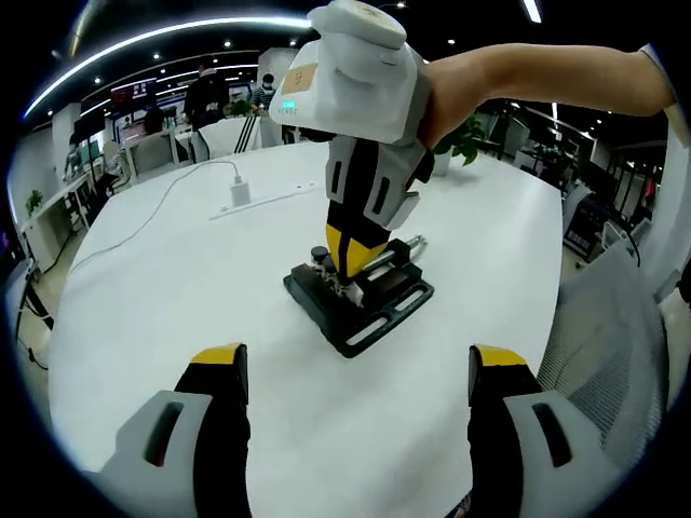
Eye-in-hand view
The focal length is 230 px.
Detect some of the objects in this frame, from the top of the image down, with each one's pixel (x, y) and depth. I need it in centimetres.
1. green potted plant: [241, 107]; 263.4 cm
2. white office chair: [271, 133]; 107.0 cm
3. green potted plant: [463, 140]; 64.0 cm
4. white power adapter: [240, 190]; 43.1 cm

